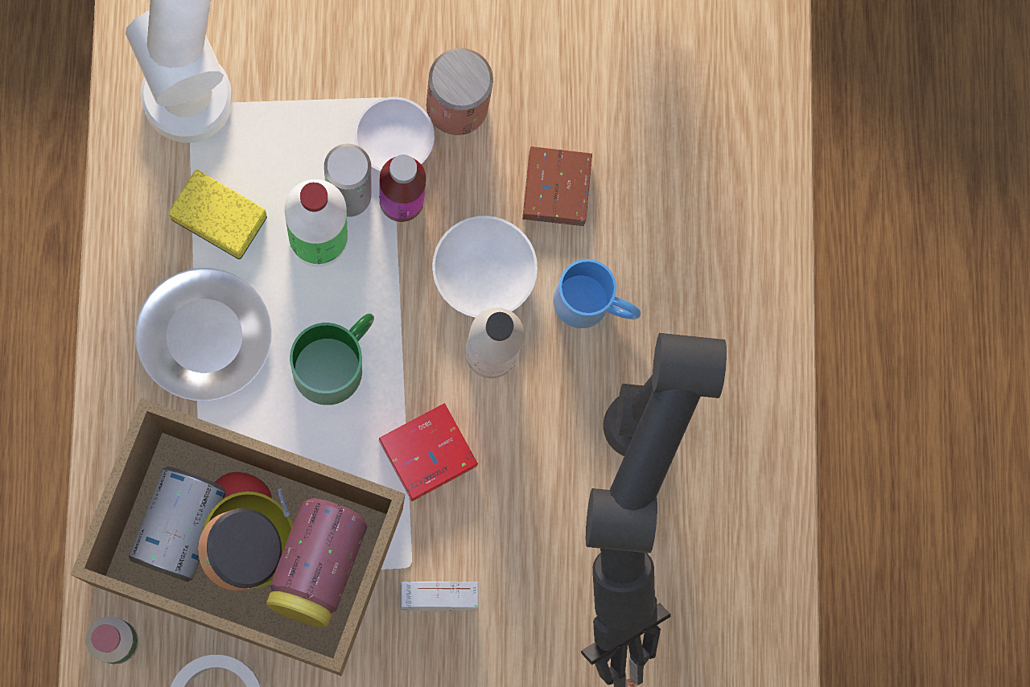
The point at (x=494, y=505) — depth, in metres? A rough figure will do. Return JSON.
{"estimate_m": 2.4}
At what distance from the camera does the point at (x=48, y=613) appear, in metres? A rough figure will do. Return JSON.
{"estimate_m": 2.9}
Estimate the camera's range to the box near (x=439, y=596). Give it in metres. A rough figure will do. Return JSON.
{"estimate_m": 2.3}
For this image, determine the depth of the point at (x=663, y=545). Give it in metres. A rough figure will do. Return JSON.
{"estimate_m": 2.4}
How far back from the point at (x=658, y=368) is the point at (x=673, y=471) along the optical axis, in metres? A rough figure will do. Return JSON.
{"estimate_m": 0.4}
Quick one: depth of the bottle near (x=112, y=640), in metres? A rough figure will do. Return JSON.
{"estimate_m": 2.2}
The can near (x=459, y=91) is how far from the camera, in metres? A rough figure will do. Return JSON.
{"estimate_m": 2.4}
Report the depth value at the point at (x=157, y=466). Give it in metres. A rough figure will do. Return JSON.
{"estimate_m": 2.4}
